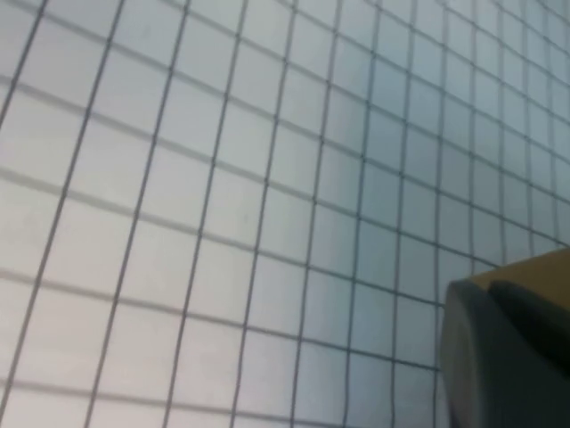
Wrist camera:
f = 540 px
(1) From where this photo was taken, how far away is the surface at [75, 168] in millimeters?
Solution: The surface at [75, 168] sits about 306 mm away.
(2) From where this photo was taken, how far away is the surface at [382, 368] in millimeters?
Solution: The surface at [382, 368] sits about 394 mm away.
(3) From where this photo was taken, how far away is the surface at [421, 345] in millimeters?
Solution: The surface at [421, 345] sits about 416 mm away.
(4) From where this photo was taken, how far away is the surface at [87, 65] in millimeters?
Solution: The surface at [87, 65] sits about 321 mm away.
(5) From where this photo was taken, how far away is the surface at [192, 323] in millimeters?
Solution: The surface at [192, 323] sits about 324 mm away.
(6) From where this photo was taken, how far away is the surface at [435, 407] in millimeters?
Solution: The surface at [435, 407] sits about 405 mm away.
(7) At what distance from the camera does the surface at [305, 96] appear in millimeters?
Solution: Maybe 407 mm.
